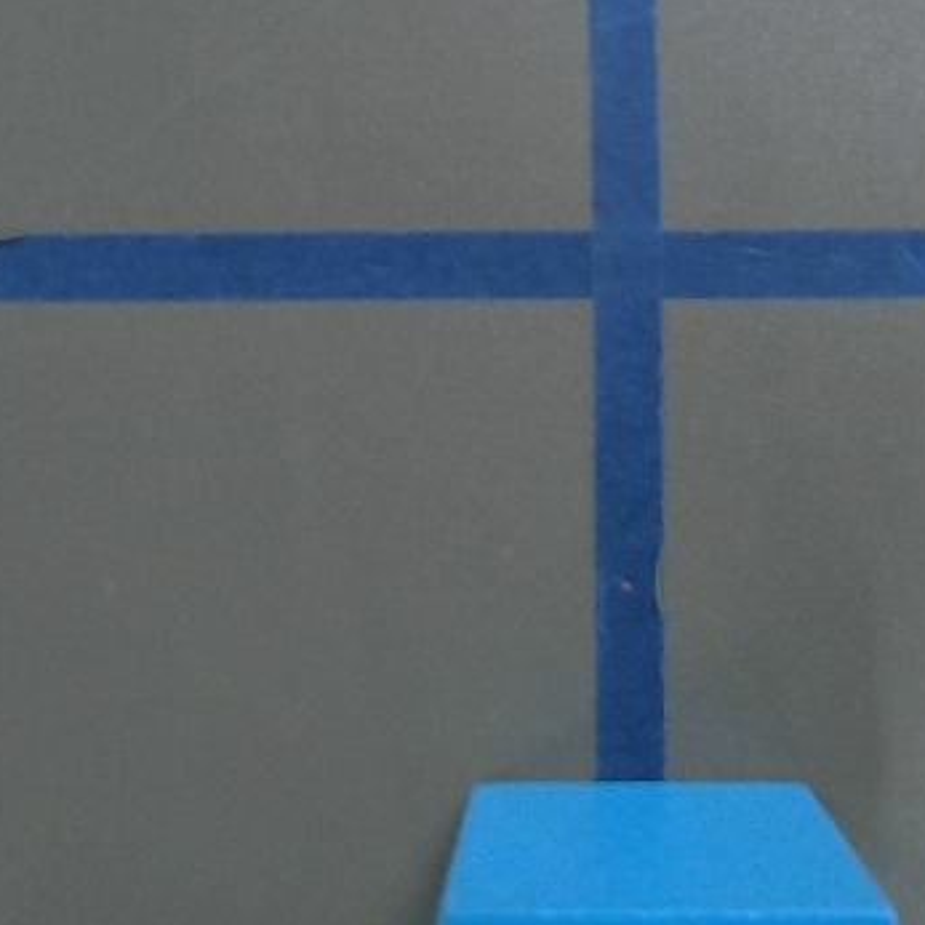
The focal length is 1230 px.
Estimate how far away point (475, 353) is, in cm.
18.2
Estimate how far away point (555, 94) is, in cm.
18.3
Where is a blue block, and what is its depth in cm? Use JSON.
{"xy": [598, 894], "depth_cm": 13.0}
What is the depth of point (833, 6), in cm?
18.3
